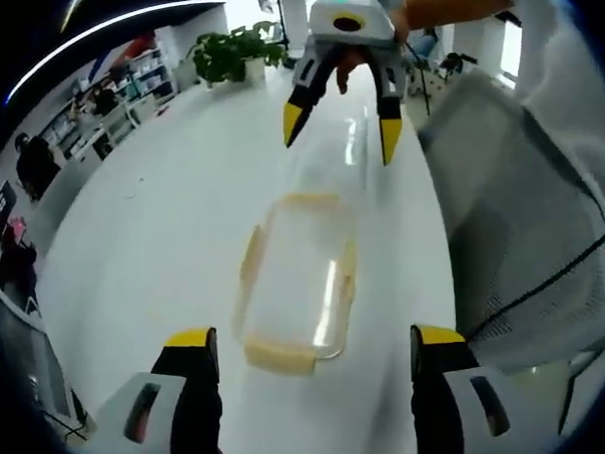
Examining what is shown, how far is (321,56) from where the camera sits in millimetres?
169

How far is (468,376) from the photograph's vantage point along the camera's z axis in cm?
4.5

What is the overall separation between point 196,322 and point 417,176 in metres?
0.355

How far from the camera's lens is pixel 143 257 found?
0.262m

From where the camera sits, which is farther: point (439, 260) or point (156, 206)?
point (156, 206)

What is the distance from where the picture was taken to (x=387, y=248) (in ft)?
0.733

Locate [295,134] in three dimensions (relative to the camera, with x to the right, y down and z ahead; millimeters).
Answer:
(-8, -103, 222)

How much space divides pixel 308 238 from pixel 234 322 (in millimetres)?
124

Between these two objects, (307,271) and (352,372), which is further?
(307,271)

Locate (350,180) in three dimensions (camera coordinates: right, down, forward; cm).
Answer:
(6.7, -6.6, 29.3)

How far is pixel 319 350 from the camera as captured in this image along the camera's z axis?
0.560 ft

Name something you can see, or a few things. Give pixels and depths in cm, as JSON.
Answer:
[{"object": "food container", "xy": [297, 290], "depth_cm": 20.9}, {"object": "white table", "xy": [139, 240], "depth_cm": 28.4}]

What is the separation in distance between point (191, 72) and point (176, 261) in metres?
1.402

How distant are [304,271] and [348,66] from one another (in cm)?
24.6

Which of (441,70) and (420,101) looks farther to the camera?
(441,70)

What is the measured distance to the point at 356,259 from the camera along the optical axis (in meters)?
0.221

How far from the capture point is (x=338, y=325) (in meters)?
0.183

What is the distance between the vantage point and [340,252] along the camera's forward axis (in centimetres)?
22.9
